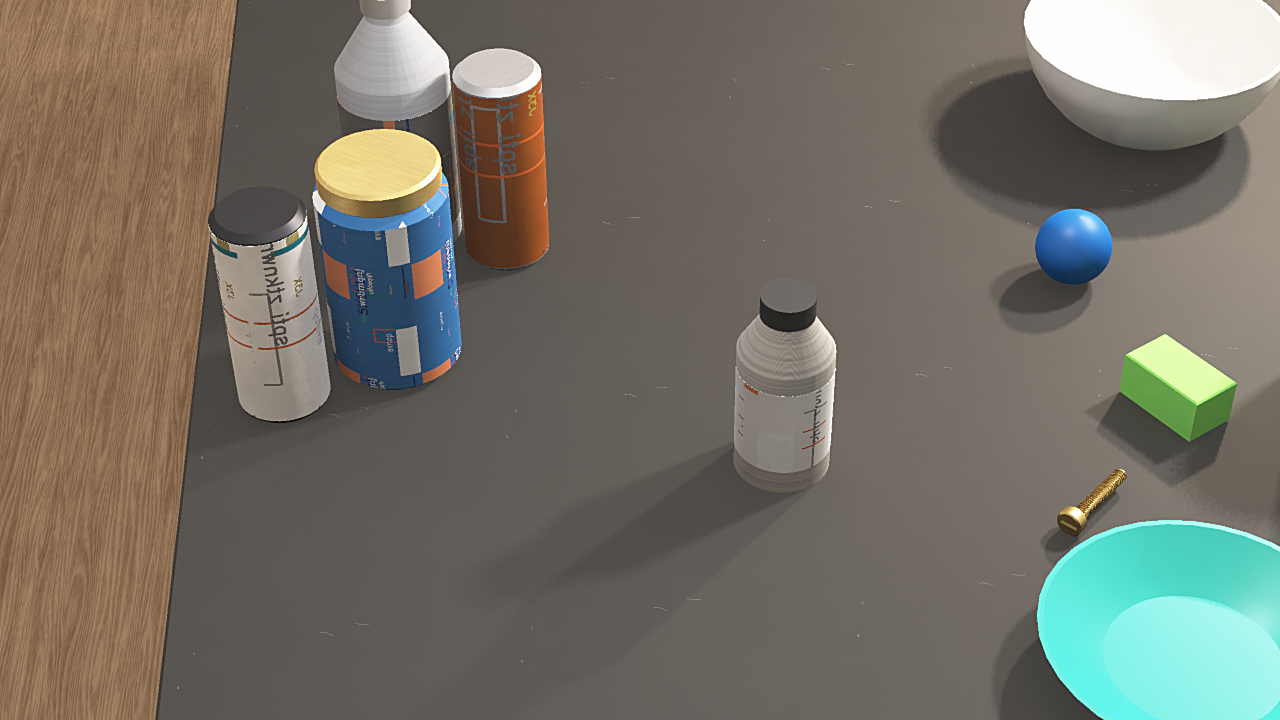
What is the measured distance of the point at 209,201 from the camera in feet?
8.547

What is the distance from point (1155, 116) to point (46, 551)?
1.283m

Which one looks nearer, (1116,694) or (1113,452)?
(1116,694)

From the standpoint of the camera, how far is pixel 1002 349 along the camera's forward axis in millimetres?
1233

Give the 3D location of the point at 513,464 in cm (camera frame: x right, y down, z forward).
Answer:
(-7.1, 5.9, 115.8)

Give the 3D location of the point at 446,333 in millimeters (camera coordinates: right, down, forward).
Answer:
(-112, -15, 1198)

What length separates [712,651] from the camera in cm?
104.8

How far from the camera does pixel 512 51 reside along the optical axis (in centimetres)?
124.5

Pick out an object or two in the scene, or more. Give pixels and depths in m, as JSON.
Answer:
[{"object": "can", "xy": [502, 158], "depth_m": 1.240}]

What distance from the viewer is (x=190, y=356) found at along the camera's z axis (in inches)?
93.17

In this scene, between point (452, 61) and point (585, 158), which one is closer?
point (585, 158)

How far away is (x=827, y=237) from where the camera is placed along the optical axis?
132.2 centimetres

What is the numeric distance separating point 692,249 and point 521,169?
13.1 cm

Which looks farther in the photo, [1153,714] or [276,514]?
[276,514]

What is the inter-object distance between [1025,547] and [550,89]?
1.757 ft

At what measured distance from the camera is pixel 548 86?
1.466 m

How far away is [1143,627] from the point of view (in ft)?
3.452

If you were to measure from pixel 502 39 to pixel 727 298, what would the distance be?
1.146 ft
